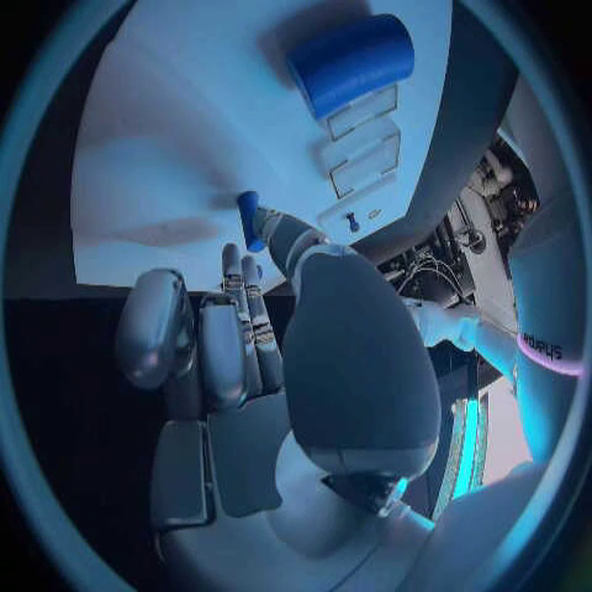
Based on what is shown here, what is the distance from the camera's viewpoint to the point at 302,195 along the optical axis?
0.534 ft

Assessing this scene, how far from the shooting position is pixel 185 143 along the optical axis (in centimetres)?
7.3

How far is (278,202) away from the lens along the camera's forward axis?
0.525ft

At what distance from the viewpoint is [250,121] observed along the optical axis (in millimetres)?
80

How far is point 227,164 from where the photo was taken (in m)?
0.101

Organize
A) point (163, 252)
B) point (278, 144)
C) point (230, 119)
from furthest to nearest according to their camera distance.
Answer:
point (163, 252) > point (278, 144) > point (230, 119)

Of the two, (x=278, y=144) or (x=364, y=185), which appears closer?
(x=278, y=144)

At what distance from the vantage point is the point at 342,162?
11.5cm

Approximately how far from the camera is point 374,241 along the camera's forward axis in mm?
386

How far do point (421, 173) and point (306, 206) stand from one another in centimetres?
18.3

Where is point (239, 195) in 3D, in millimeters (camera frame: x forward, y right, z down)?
(132, -46, -70)

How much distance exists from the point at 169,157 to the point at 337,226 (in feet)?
0.714

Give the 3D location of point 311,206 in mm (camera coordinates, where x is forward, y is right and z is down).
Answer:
(185, 22, -84)

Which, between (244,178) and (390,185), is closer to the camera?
(244,178)

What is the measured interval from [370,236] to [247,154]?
0.320 metres

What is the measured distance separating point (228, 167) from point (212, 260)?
127mm

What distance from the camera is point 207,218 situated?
0.140m
